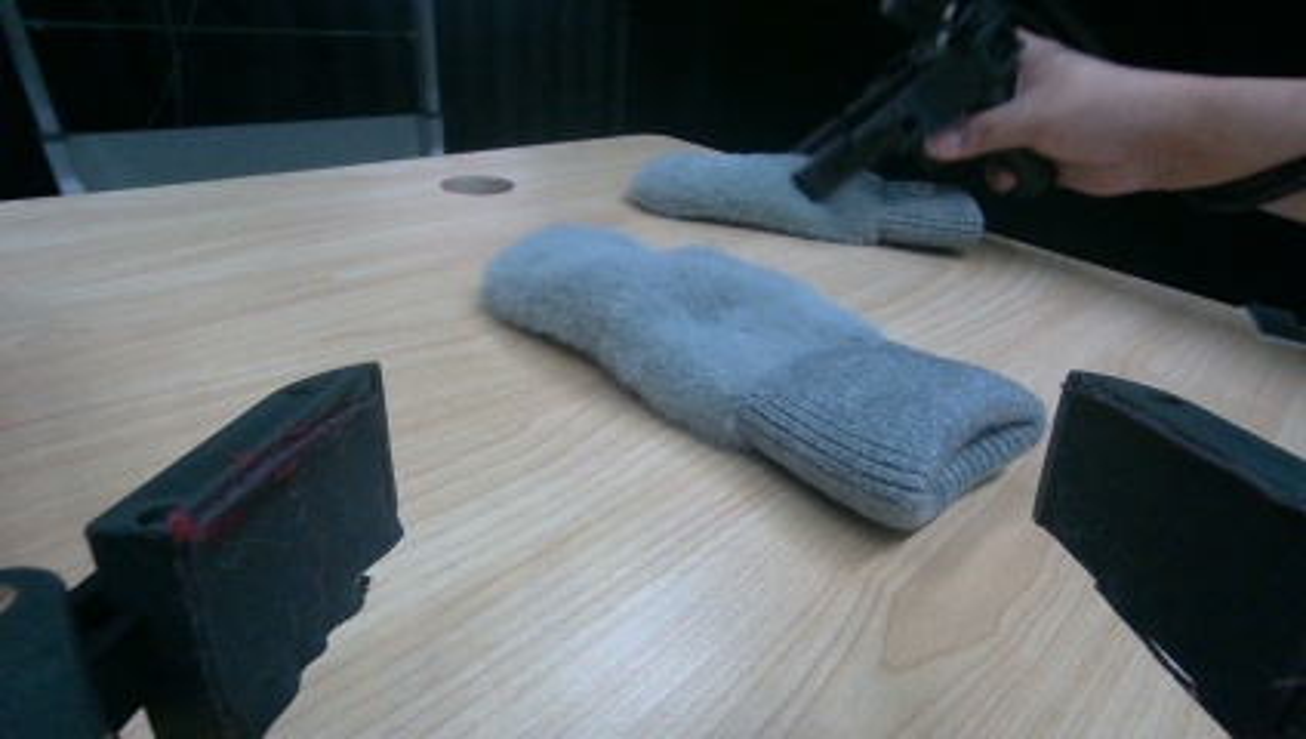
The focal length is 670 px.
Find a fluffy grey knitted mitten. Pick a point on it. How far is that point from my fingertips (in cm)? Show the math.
Where the fingertips would meet: at (713, 408), depth ~ 11.2 cm
Fluffy grey knitted mitten: at (894, 423), depth ~ 18.5 cm
Ahead = object depth - fingertip depth = 18.5 - 11.2 = 7.3 cm
Right of the fingertips ~ 5.7 cm
Down from the fingertips ~ 0.9 cm
Total distance = sqrt(ahead**2 + right**2 + down**2) = sqrt(7.3**2 + 5.7**2 + 0.9**2) = 9.3 cm
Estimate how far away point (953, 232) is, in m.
0.403
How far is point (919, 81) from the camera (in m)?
0.356
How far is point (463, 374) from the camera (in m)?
0.250
